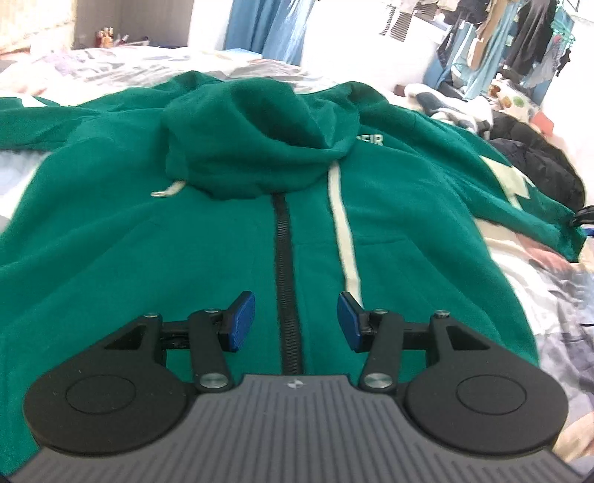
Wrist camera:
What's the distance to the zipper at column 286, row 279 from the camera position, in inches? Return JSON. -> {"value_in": 8.3}
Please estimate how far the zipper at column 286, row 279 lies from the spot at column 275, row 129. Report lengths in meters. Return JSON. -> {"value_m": 0.149}
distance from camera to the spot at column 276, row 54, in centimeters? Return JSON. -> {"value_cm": 128.0}
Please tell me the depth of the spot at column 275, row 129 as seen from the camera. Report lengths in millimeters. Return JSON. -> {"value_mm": 265}
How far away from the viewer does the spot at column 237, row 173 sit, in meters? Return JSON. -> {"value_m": 0.261}
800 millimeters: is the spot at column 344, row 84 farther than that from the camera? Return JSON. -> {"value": false}
